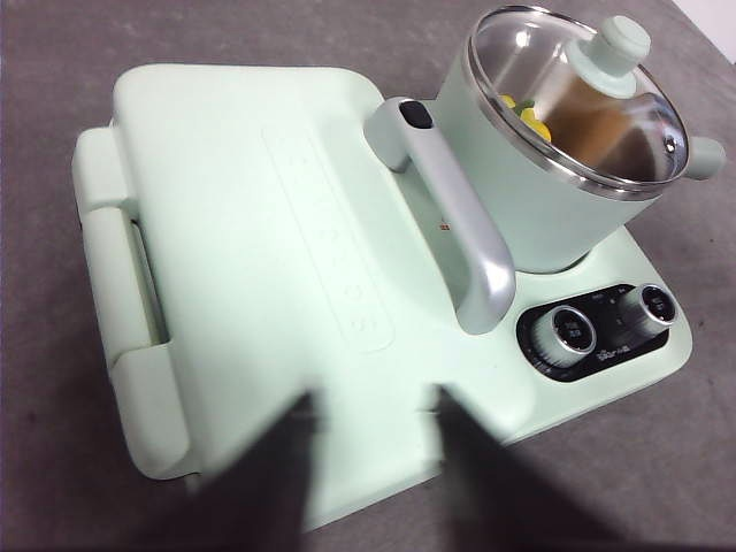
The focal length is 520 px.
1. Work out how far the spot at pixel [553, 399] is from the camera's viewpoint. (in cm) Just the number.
30.7
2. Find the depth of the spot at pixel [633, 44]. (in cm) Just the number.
29.2
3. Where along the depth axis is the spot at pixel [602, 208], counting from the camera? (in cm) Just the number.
30.1
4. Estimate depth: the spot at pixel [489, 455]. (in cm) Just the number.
9.6
